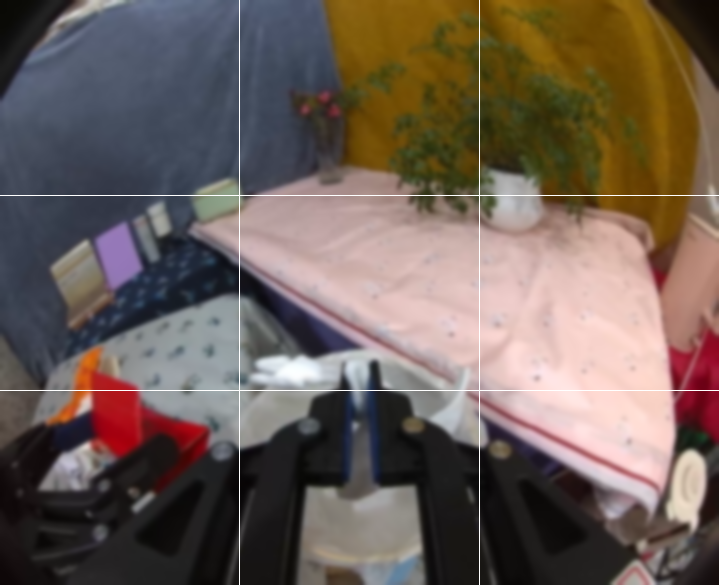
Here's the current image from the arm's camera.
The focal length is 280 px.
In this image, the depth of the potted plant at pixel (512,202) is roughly 47.6 centimeters.
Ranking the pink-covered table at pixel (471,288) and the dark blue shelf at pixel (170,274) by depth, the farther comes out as the dark blue shelf.
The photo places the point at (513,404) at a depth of 23.5 centimeters.
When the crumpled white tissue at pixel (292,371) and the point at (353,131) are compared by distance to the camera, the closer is the crumpled white tissue at pixel (292,371).
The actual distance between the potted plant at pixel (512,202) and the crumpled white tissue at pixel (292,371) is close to 53.8 centimeters.
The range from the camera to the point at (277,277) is 48.4 centimeters.
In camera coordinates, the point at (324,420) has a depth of 8.5 centimeters.
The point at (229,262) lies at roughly 80.4 centimeters from the camera.
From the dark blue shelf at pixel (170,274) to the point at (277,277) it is 52.5 centimeters.
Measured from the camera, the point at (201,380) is 34.4 centimeters away.
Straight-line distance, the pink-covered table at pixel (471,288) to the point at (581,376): 20.9 centimeters.
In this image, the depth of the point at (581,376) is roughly 23.9 centimeters.
